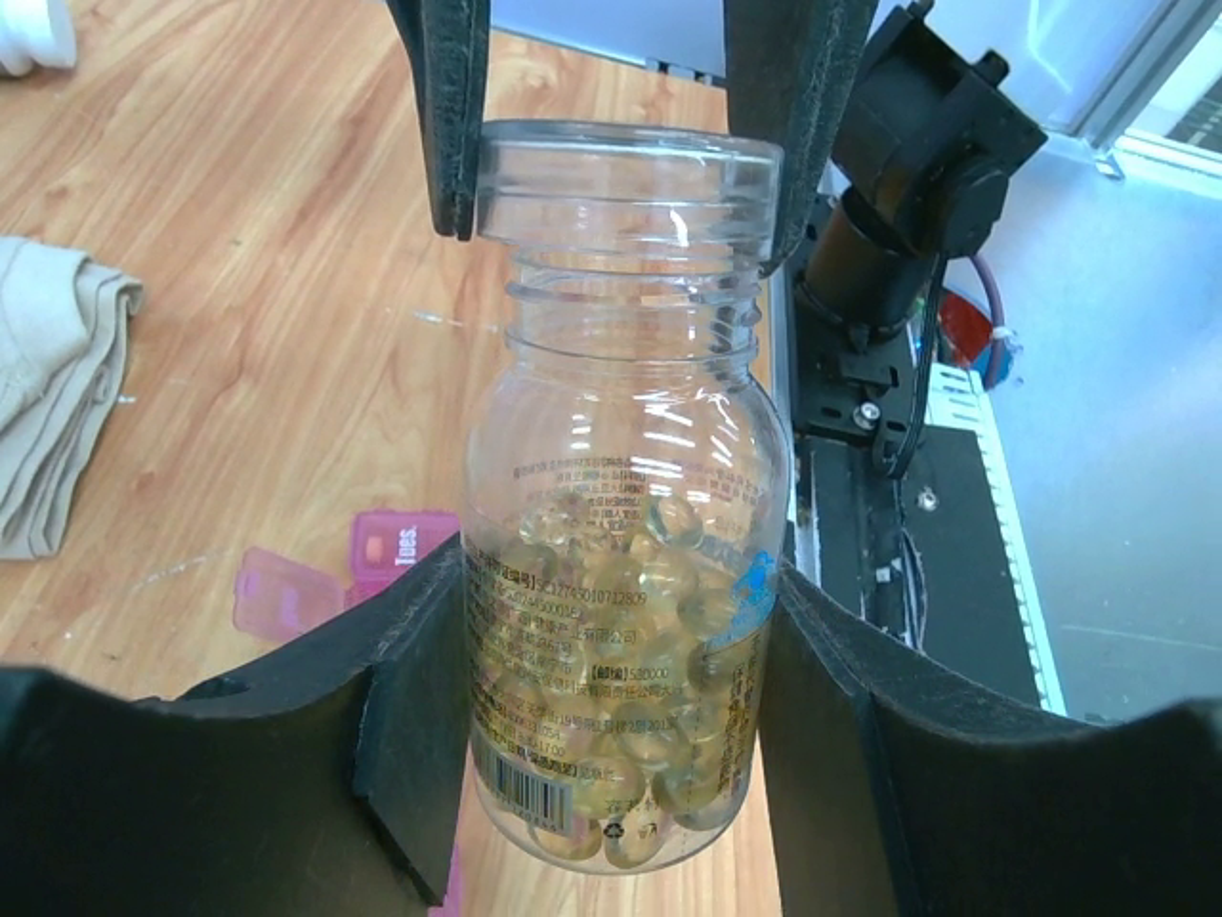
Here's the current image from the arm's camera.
Find the true width of the bottle at (x=631, y=447). In centimetres, please. Number only.
Answer: 4.5
What distance is the bottle at (x=631, y=447) from the camera at (centimetres)? Number only.
Answer: 9.2
